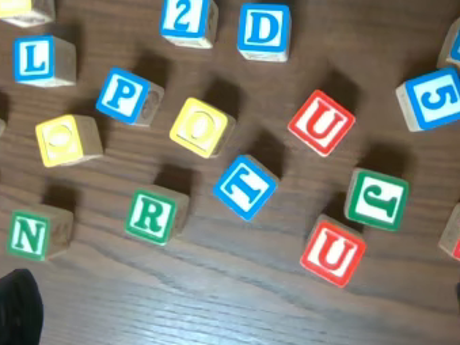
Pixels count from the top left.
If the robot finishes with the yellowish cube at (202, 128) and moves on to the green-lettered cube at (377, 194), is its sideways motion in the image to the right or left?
right

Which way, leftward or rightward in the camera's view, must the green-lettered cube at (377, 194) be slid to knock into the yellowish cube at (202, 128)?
leftward

